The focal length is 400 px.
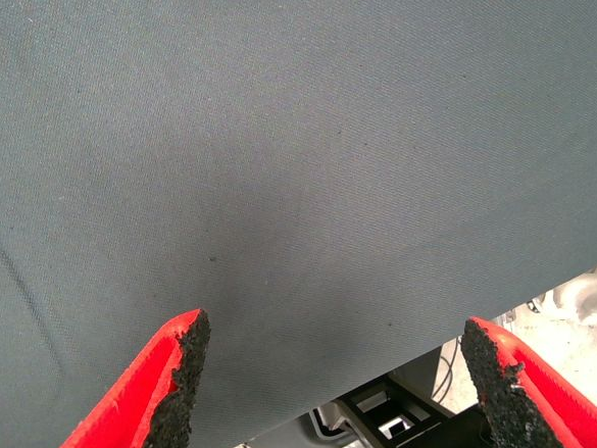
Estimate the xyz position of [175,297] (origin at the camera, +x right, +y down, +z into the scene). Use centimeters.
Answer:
(-5.1, 3.0, 16.3)

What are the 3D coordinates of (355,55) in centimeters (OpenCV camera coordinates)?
(2.4, -7.1, 16.9)

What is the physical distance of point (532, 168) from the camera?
20.3cm

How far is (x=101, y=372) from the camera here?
0.521 ft

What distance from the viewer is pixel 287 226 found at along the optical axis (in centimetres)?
17.2

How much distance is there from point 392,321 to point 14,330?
160mm

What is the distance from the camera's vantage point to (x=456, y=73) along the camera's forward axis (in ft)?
0.60

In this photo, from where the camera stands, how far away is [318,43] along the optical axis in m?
0.16

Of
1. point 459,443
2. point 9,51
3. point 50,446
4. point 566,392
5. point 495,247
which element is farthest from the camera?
point 459,443

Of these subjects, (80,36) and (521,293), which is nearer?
(80,36)

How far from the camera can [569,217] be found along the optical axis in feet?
0.70

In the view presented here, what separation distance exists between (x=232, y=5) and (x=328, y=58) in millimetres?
43

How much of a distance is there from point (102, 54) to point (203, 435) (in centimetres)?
16.1

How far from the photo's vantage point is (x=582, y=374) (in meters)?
1.47

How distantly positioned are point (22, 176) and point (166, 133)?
0.173ft

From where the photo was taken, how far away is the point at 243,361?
0.17 metres

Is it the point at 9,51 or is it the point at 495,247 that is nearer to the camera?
the point at 9,51

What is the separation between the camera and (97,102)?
0.14 metres

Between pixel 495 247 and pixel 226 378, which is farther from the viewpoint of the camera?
pixel 495 247

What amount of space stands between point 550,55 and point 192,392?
22.1 centimetres

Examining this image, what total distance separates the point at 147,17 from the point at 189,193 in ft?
0.21

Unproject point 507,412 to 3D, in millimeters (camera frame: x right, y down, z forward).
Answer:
(41, 37, 77)

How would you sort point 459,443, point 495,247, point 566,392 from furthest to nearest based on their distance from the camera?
point 459,443 > point 495,247 > point 566,392
